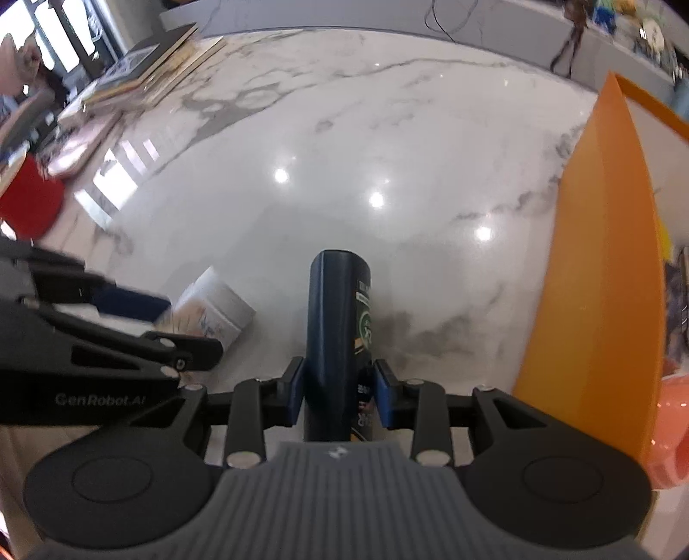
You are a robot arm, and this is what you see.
1. Would you say the spot at (x=215, y=310) lies more than 0.35 m from where the camera is? Format: JSON
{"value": false}
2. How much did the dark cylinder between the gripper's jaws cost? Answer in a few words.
Can't tell from the photo.
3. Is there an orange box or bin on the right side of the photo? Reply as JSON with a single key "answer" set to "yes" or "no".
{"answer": "yes"}
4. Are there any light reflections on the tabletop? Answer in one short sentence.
Yes, several bright spots of light are reflected on its glossy surface.
